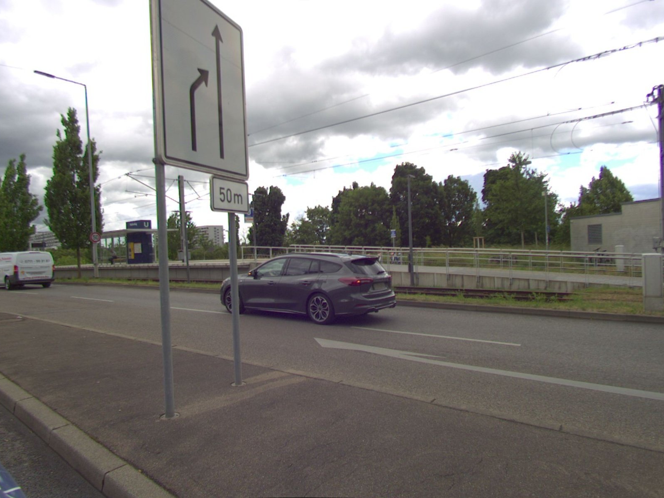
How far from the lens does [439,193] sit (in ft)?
145

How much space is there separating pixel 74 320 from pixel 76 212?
18044mm

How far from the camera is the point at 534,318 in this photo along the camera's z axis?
885cm

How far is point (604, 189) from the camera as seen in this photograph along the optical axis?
41971 millimetres

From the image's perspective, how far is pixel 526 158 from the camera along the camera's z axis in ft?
101

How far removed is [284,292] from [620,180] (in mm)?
43993

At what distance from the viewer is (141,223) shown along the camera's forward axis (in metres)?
33.3

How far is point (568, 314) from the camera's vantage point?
29.8 feet

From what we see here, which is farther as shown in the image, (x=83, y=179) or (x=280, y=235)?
(x=280, y=235)

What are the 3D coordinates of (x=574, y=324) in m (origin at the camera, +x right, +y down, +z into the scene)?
(4.59, 1.39, 8.15)

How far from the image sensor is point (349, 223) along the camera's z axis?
45.1 metres

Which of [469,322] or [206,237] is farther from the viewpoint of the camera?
[206,237]

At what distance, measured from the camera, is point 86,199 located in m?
24.6

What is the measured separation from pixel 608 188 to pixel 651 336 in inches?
1649

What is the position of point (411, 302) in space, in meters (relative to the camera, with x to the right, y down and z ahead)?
(1.52, 1.00, 8.03)

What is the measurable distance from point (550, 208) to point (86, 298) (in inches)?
1199

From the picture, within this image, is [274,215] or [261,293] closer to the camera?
[261,293]

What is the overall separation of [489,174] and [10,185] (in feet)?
145

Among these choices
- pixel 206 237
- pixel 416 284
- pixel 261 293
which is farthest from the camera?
pixel 206 237

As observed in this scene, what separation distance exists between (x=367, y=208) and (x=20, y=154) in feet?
105

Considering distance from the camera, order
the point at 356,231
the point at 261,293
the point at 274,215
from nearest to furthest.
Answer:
1. the point at 261,293
2. the point at 356,231
3. the point at 274,215

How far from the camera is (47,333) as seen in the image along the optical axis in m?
7.14

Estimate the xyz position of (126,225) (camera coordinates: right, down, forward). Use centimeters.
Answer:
(-1776, -199, 3472)
